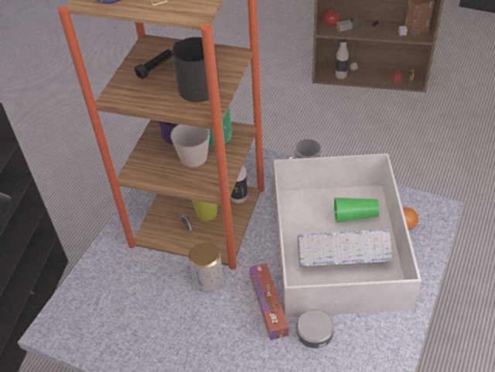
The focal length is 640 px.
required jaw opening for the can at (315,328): 0.08 m
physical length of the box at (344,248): 0.22 m
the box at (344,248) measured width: 0.08 m
